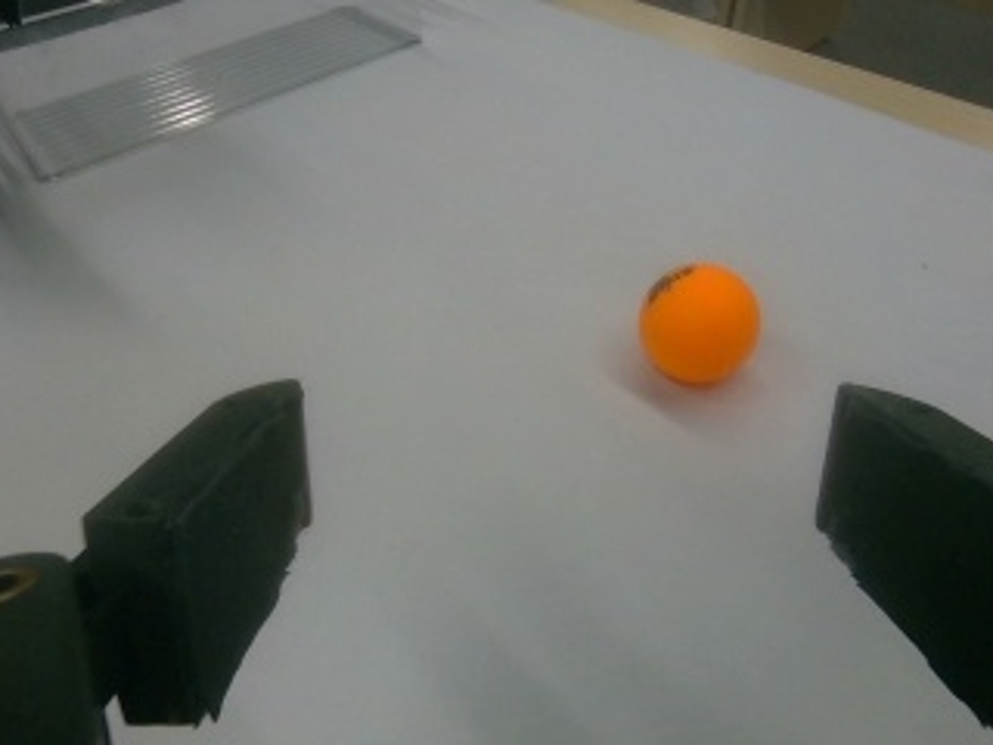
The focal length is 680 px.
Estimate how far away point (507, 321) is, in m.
0.269
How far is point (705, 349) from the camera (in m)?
0.220
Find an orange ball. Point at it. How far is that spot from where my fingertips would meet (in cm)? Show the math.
Where the fingertips would meet: pixel (554, 411), depth ≈ 11.2 cm
Orange ball: pixel (702, 318), depth ≈ 21.8 cm
Ahead = object depth − fingertip depth = 21.8 − 11.2 = 10.6 cm
Right of the fingertips ≈ 5.6 cm
Down from the fingertips ≈ -2.4 cm
Straight-line distance = √(ahead² + right² + down²) = √(10.6² + 5.6² + (-2.4)²) = 12.2 cm
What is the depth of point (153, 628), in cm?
6.4
